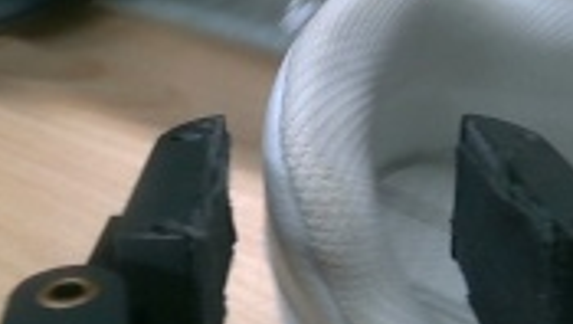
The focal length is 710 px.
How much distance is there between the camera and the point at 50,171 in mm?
237

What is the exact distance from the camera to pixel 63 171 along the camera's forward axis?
0.235 metres

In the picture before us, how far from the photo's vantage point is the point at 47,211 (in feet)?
0.752

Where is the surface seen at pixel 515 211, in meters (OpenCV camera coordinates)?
(0.026, 0.006, 0.082)

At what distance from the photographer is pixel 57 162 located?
0.782 feet

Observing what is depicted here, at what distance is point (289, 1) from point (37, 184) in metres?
0.105

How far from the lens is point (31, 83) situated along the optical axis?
261 mm

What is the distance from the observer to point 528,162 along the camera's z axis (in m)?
0.089

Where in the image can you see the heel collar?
(332, 119)

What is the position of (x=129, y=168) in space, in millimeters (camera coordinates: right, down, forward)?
(-51, 2, 230)

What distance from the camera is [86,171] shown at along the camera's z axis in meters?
0.233

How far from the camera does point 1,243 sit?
0.226m
